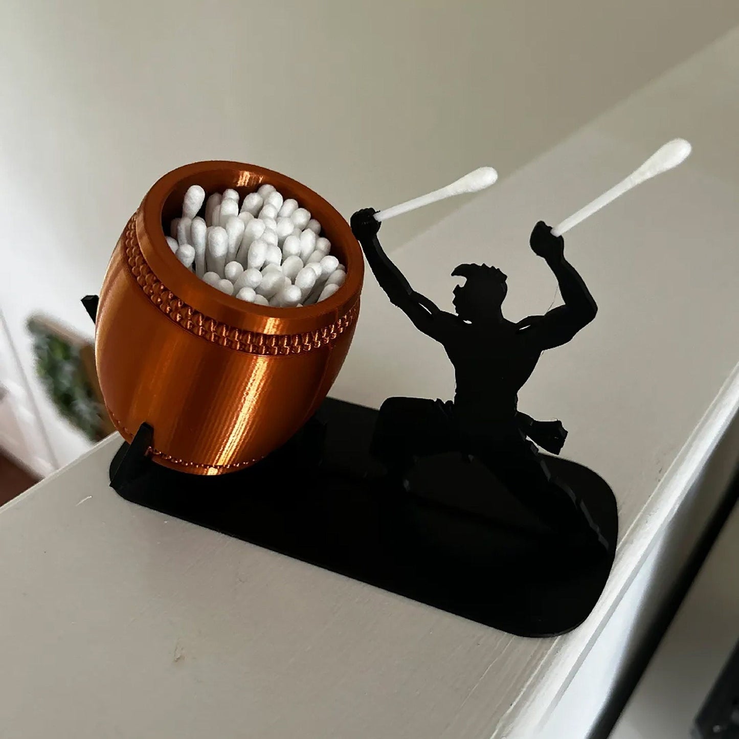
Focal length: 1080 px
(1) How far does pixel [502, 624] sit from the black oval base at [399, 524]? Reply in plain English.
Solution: approx 5.2 centimeters
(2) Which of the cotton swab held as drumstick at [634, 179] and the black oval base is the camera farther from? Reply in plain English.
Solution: My answer is the black oval base.
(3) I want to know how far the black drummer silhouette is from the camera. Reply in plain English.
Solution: Approximately 35.6 centimeters.
